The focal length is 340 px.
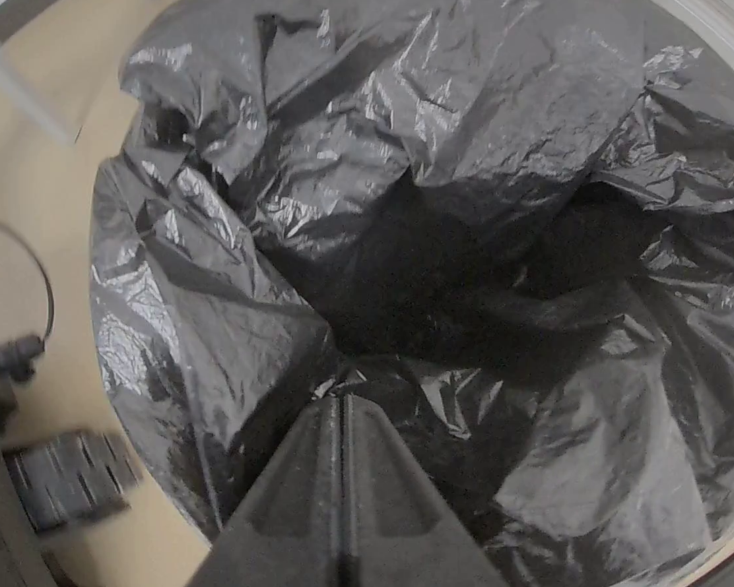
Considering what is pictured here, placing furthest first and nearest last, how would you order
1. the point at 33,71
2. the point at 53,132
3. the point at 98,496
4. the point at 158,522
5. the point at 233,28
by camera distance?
the point at 33,71, the point at 53,132, the point at 158,522, the point at 98,496, the point at 233,28

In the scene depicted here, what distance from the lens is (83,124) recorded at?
35.8cm

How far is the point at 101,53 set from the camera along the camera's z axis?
15.27 inches

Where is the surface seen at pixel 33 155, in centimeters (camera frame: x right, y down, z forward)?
(-51.2, -18.8, 34.9)

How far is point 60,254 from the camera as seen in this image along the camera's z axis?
1.050 feet

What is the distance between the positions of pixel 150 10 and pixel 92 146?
31.9 centimetres

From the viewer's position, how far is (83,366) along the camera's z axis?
29.3 centimetres

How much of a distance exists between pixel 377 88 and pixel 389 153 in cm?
1.9

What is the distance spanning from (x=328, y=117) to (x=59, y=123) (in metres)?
0.49

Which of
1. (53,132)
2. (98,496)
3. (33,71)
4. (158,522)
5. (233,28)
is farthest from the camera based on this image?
(33,71)

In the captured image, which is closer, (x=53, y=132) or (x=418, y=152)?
(x=418, y=152)

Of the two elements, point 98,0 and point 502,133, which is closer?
point 502,133

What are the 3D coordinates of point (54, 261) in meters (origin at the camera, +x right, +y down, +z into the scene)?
(-0.379, -0.022, 0.318)

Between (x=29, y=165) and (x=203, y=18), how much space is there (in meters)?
0.55

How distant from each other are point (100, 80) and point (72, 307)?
14.65 inches

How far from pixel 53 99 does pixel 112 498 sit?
601 millimetres

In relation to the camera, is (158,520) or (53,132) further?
(53,132)

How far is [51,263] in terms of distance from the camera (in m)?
0.32

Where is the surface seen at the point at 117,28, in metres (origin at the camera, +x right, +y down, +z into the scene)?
(-0.452, -0.462, 0.401)

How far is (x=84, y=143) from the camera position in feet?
1.15

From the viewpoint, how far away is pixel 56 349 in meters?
0.29

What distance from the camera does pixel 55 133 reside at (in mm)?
312

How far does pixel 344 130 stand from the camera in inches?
3.45
